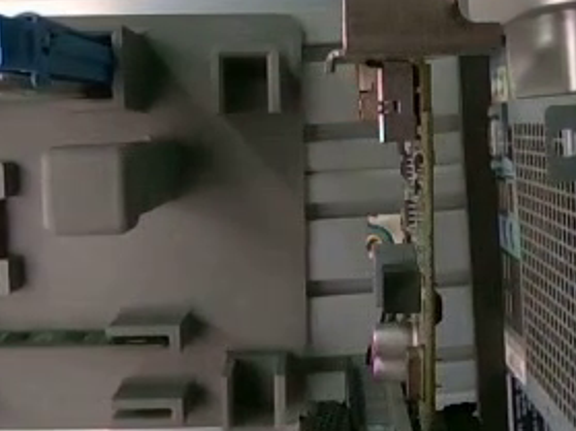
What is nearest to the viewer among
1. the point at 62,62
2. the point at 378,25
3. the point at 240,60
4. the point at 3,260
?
the point at 378,25

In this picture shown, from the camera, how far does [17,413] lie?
42.7 centimetres

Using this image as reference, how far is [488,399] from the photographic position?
15.88 inches

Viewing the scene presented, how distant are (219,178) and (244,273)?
49 mm

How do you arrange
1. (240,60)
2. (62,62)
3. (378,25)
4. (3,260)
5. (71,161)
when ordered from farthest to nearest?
(3,260) > (240,60) > (62,62) > (71,161) > (378,25)

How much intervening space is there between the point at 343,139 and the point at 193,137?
7.5cm

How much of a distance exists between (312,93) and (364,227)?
73 mm

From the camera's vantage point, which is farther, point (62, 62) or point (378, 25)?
point (62, 62)

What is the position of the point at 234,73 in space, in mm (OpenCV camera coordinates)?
(-24, -66, 376)

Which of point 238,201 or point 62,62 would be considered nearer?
point 62,62

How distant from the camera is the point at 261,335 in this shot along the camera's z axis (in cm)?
41.7

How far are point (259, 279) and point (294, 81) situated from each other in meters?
0.10

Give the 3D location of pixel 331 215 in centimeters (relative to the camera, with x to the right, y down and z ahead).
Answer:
(2.3, 0.0, 41.4)

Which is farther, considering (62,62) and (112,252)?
(112,252)

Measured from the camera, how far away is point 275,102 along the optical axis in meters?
0.36

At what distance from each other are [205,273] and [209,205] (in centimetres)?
3.5

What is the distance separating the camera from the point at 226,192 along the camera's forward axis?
410 millimetres

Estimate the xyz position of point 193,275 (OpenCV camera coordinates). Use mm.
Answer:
(-47, 30, 415)

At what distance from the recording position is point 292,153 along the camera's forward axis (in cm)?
40.6

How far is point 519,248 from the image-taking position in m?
0.35

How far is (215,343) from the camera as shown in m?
0.42

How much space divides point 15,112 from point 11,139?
13 millimetres

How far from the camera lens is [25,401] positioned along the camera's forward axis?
42.6 cm
